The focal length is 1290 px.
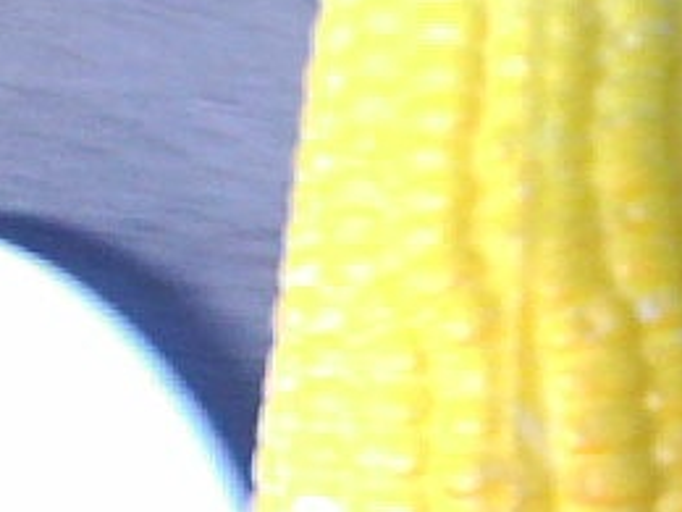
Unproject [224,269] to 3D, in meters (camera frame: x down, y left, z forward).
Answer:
(0.002, 0.021, 0.242)

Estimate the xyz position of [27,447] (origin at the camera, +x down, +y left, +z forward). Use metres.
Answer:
(0.036, 0.057, 0.247)

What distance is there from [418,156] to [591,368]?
0.022 m

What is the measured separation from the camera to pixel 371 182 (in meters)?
0.101

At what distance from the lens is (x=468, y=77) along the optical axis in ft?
0.333

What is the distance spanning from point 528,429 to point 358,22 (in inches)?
1.54

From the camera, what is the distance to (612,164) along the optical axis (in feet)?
0.323

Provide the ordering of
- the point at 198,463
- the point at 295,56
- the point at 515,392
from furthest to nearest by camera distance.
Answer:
the point at 295,56 → the point at 198,463 → the point at 515,392

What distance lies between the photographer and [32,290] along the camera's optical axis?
239 millimetres

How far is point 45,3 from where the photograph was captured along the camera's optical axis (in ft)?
0.894

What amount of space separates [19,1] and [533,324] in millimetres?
206

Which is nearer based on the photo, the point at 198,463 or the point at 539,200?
the point at 539,200

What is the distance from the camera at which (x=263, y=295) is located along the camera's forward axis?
23.7cm

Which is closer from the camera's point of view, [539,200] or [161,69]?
[539,200]

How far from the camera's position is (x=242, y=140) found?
0.805 ft

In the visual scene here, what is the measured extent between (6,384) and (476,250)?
17.3 cm

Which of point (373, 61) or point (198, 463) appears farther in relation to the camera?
point (198, 463)

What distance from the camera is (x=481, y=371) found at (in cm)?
9.2

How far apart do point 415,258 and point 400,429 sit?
13 millimetres

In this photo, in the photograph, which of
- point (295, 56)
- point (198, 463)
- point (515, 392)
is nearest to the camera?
point (515, 392)

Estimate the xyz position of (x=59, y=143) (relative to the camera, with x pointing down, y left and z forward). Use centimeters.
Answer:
(-2.2, 5.5, 26.4)

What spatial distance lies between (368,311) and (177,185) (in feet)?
0.517

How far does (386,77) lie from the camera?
0.342ft
